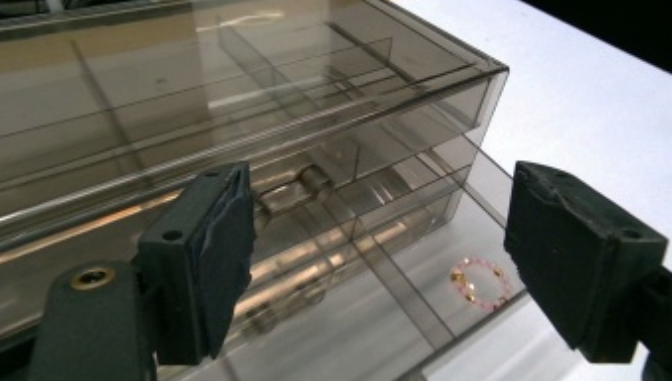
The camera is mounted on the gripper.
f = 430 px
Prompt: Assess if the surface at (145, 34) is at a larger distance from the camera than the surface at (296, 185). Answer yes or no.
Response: yes

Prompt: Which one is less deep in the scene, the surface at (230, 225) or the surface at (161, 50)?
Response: surface at (230, 225)

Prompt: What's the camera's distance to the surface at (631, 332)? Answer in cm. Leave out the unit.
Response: 7.4

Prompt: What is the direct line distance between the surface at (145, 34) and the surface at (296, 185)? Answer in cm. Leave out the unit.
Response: 12.4

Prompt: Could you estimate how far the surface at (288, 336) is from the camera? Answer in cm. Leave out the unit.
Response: 20.2

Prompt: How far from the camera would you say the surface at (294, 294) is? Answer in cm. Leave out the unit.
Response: 19.9

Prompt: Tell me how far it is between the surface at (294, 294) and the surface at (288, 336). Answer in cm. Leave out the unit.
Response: 2.1

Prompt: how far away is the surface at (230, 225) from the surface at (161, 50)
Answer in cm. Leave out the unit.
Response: 15.9

